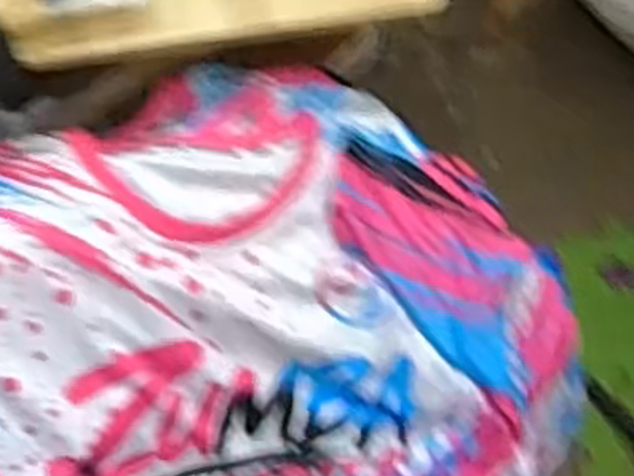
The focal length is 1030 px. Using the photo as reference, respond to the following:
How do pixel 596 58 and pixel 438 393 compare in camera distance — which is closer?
pixel 438 393

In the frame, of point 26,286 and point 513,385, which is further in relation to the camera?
point 513,385

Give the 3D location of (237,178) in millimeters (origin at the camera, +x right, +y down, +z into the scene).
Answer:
(-60, -44, 778)

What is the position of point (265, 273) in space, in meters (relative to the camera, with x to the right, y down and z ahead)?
(-0.039, 0.028, 0.776)

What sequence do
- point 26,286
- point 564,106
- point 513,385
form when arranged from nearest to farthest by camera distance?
point 26,286 → point 513,385 → point 564,106

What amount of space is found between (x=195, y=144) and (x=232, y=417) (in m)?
0.209

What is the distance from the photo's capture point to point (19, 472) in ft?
2.321

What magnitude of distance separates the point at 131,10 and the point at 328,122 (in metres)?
0.175

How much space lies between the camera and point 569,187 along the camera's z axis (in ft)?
5.060

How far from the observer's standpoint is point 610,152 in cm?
157.4

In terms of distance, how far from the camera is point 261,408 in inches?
30.18

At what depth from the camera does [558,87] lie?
165.9 centimetres

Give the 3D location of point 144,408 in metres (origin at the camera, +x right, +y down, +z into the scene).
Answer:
(-0.126, 0.124, 0.738)

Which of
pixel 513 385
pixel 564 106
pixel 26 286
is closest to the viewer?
pixel 26 286

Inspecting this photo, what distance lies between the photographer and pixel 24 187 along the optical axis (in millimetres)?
748

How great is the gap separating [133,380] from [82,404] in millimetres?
40

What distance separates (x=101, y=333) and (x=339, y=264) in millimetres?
188

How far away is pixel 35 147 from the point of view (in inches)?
30.44

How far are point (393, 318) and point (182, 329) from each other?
0.163 metres

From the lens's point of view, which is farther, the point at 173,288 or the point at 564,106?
the point at 564,106

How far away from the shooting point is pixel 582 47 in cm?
168.1

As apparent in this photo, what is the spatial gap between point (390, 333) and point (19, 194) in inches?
11.60

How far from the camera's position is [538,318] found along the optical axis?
2.784 feet
